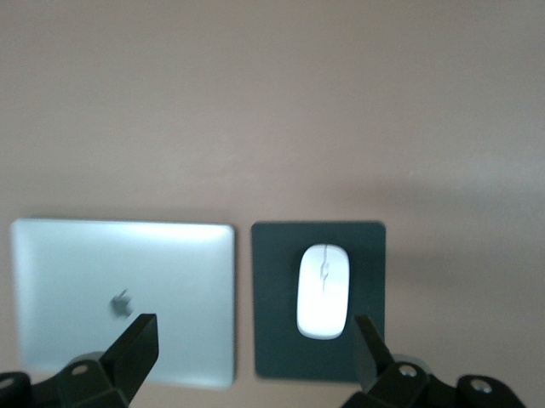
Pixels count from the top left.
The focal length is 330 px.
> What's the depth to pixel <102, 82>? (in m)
Approximately 0.414m.
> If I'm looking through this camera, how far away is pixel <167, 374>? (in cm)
43.5cm or so.
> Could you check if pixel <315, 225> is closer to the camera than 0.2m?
No.
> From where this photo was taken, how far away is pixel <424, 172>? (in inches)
Depth: 15.2in.
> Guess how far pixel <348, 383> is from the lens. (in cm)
41.7cm, roughly.
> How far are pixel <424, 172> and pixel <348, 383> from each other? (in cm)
Roughly 28.0cm.
